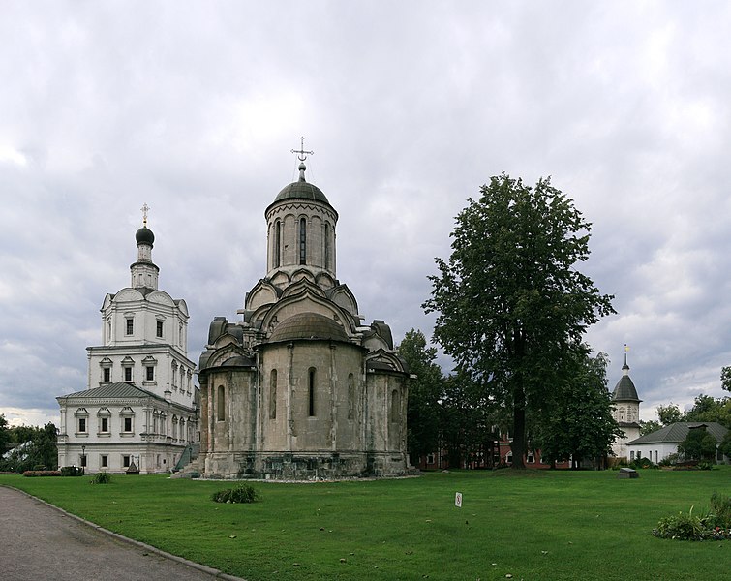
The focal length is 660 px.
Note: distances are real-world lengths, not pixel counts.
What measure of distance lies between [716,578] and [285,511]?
10904 mm

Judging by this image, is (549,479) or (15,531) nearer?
(15,531)

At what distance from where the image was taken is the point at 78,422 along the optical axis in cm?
6169

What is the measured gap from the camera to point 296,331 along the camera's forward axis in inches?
1294

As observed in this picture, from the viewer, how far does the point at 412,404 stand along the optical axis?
57500 millimetres

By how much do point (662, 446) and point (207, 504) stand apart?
73604 mm

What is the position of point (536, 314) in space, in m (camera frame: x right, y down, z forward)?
(8.70, 1.20, 33.59)

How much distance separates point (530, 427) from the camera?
6038 cm

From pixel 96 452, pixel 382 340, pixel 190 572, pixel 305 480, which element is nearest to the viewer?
pixel 190 572

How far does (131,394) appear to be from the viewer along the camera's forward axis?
6184 cm

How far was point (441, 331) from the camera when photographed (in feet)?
119

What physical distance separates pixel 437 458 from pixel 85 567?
207 feet

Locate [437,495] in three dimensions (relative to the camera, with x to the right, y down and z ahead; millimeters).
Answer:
(2411, 6891, 22266)

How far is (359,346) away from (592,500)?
55.8ft

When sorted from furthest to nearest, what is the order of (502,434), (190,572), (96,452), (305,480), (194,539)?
1. (502,434)
2. (96,452)
3. (305,480)
4. (194,539)
5. (190,572)

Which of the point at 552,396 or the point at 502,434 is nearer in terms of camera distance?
the point at 552,396

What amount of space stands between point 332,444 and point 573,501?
588 inches

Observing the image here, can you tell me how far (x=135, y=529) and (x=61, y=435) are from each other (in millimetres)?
53015

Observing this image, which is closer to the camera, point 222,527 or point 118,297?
point 222,527

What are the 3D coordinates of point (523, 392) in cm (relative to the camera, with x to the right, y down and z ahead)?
(830, 537, 3481)

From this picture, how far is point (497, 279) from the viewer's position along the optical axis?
35.3 meters

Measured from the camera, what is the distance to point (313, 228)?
4338 cm

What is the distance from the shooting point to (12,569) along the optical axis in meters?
10.4
